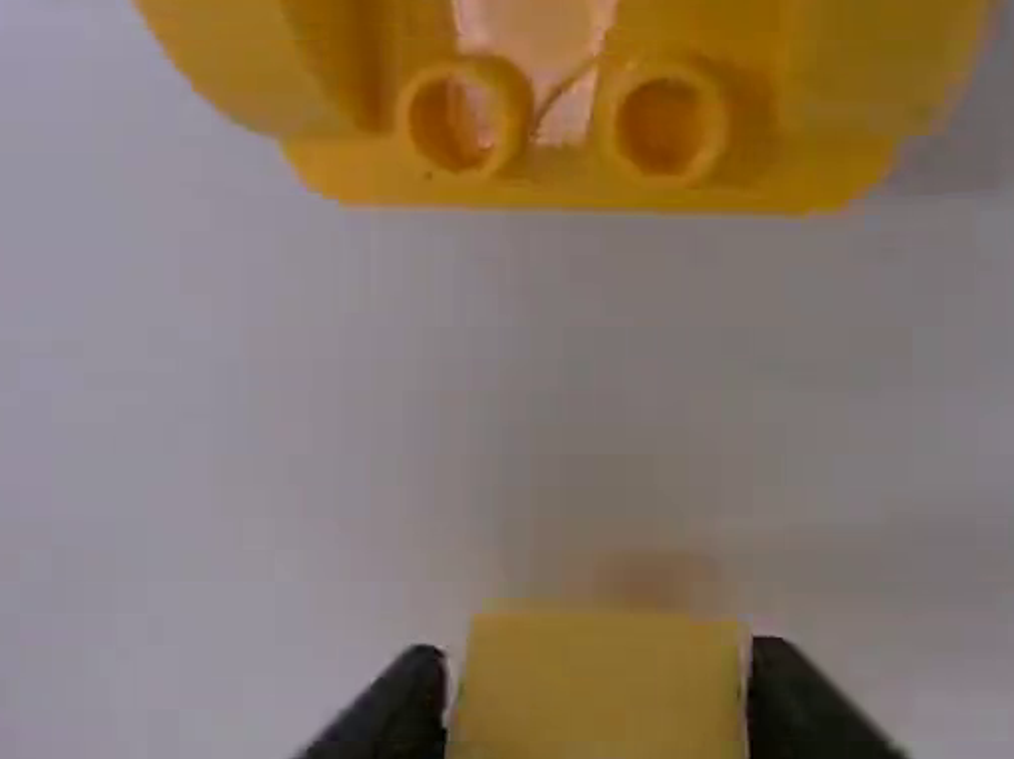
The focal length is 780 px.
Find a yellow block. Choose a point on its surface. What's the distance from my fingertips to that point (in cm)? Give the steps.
Where the fingertips would meet: at (602, 686), depth ≈ 9.5 cm
Yellow block: at (598, 720), depth ≈ 8.5 cm
Ahead = object depth - fingertip depth = 8.5 - 9.5 = -1.0 cm
Right of the fingertips ≈ 0.0 cm
Down from the fingertips ≈ 0.0 cm
Distance = √(ahead² + right² + down²) = √((-1.0)² + 0.0² + 0.0²) = 1.0 cm
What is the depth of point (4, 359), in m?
0.107
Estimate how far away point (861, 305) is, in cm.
8.5
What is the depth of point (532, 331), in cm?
9.3
